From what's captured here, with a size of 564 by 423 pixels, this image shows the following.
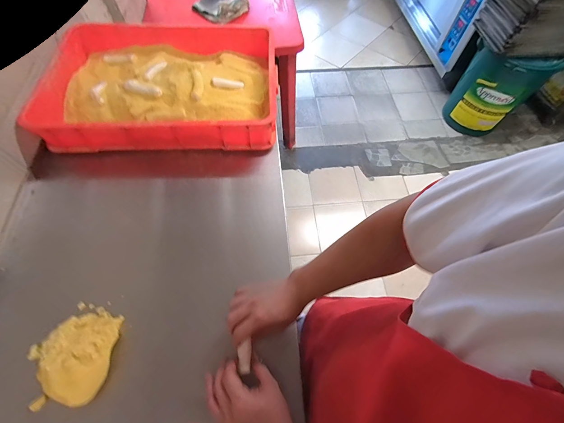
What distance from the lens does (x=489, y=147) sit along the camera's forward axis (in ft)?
6.391

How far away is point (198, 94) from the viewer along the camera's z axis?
2.309 ft

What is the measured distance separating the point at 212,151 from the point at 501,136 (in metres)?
2.210

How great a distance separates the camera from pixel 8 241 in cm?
61.3

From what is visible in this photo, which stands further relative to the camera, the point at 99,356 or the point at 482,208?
the point at 99,356

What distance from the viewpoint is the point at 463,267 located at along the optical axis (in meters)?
0.207

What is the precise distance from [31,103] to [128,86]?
22.2 centimetres

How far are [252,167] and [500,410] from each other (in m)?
0.640

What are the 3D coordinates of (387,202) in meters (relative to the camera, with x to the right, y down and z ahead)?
(0.644, -0.054, 1.663)

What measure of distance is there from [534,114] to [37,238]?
2.927 meters

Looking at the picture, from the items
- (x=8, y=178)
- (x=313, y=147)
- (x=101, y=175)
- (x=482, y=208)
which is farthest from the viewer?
(x=313, y=147)

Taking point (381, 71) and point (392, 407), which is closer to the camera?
point (392, 407)

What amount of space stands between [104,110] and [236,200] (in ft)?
1.443

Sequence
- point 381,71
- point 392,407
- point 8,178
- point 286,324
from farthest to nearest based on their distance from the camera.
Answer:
point 381,71, point 8,178, point 286,324, point 392,407

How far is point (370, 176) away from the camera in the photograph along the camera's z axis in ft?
5.706

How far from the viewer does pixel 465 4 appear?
180.7cm

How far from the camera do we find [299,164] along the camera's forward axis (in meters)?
1.754

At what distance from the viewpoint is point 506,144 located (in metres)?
1.955

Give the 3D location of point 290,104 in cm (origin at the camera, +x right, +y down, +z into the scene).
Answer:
(5.0, -63.7, 162.4)

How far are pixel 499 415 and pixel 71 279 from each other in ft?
2.834

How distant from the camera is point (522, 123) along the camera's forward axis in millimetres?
2085

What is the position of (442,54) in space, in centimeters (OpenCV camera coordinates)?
(123.2, -120.1, 208.5)
